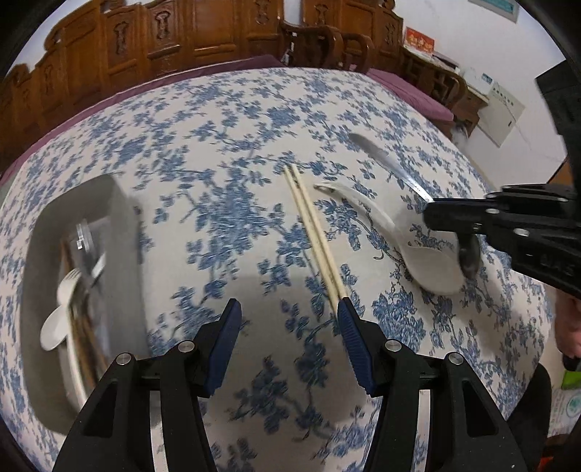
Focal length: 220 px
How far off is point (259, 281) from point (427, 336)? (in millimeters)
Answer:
Around 151 mm.
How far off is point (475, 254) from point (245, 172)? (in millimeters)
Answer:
Around 216 mm.
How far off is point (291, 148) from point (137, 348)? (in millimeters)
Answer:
Around 254 mm.
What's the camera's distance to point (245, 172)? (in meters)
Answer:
Around 0.222 m.
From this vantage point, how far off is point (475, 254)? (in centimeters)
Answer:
Around 9.8 cm.
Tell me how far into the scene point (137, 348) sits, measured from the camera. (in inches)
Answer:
Around 4.5 in.
